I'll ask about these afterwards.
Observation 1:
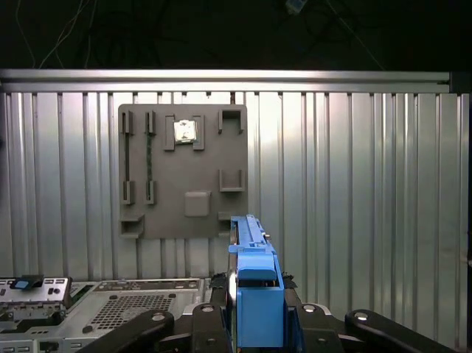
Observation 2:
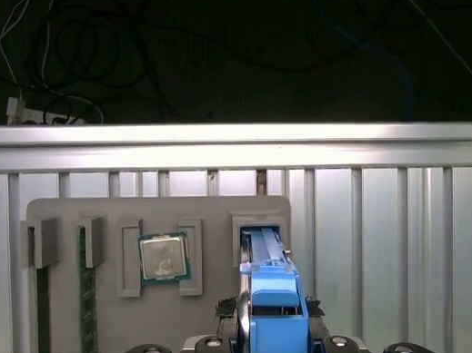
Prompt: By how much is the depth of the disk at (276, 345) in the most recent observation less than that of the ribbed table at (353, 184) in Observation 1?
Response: 36.9 centimeters

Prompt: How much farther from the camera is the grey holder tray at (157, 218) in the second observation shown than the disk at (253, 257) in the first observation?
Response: 14.0 centimeters

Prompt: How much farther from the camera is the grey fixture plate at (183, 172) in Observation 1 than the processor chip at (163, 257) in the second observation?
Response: 19.9 centimeters

